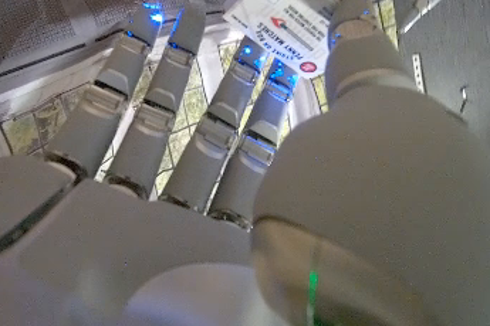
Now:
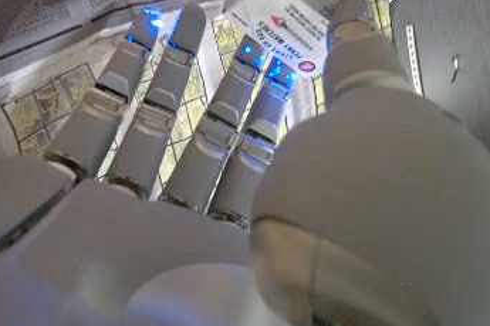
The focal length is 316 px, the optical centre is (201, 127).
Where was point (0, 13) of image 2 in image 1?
[4, 30]
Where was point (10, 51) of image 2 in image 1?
[12, 68]
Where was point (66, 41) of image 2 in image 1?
[69, 60]
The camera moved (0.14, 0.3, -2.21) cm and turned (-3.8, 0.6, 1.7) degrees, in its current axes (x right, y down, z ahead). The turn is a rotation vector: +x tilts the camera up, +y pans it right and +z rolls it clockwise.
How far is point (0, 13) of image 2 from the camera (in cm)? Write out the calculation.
In image 1: (4, 30)
Lens distortion: small, but non-square pixels can throw off triangulation
Depth ~ 55.2 cm
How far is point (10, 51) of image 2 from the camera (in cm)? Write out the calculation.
In image 1: (12, 68)
Lens distortion: small, but non-square pixels can throw off triangulation
Depth ~ 54.9 cm
